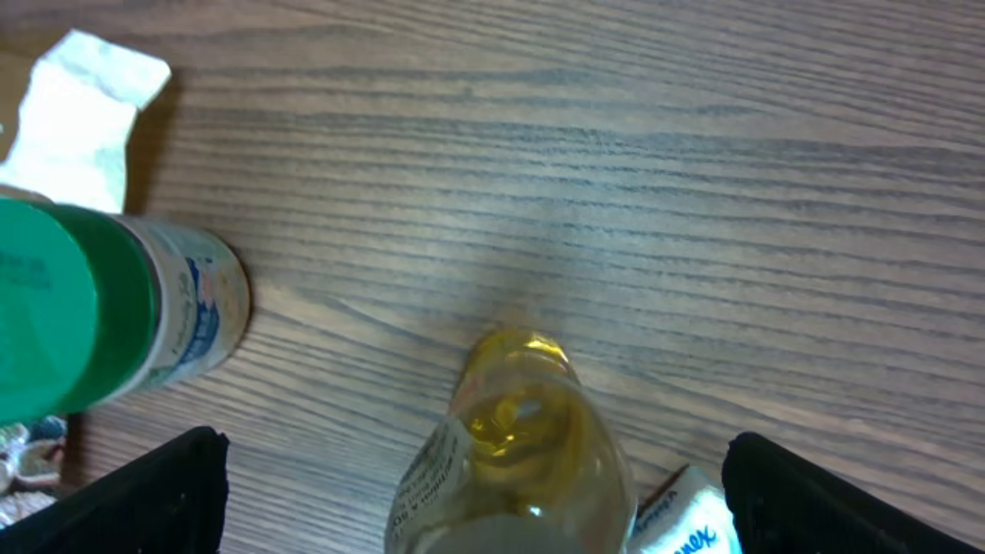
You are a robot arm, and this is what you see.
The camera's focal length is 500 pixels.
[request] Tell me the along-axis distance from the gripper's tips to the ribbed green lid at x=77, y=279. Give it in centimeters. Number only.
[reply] 5.2
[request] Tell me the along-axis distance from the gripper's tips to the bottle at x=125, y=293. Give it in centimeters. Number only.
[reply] 5.9
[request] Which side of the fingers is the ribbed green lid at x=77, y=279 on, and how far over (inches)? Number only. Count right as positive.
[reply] -4.5
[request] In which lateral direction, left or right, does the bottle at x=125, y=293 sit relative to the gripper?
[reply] left
